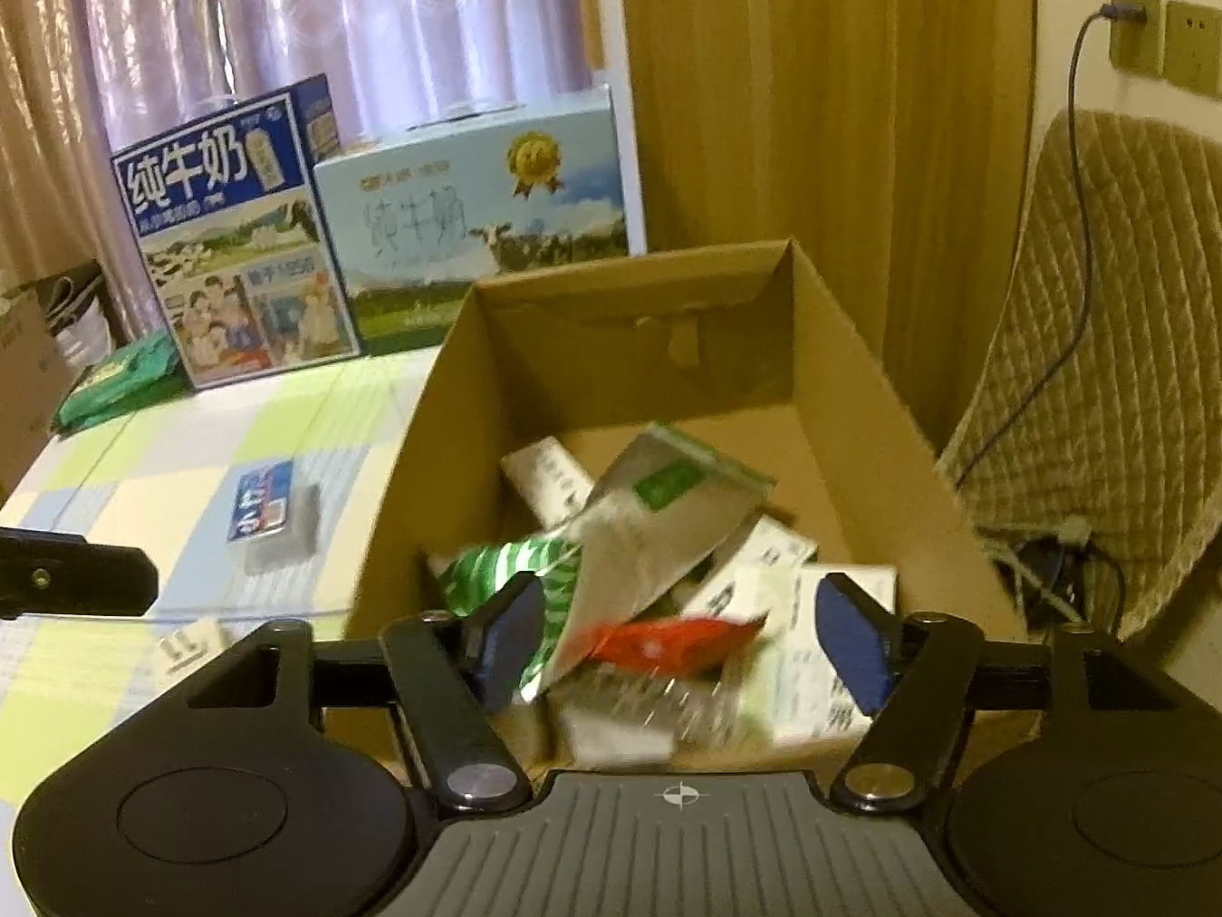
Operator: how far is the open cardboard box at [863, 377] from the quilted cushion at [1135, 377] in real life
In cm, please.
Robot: 43 centimetres
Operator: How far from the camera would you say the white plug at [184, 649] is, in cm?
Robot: 31 centimetres
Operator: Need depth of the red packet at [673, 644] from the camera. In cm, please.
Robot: 26 centimetres
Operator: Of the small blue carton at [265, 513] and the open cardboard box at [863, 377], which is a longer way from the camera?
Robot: The small blue carton
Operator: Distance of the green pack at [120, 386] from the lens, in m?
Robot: 0.56 metres
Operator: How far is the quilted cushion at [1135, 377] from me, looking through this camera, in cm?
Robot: 55 centimetres
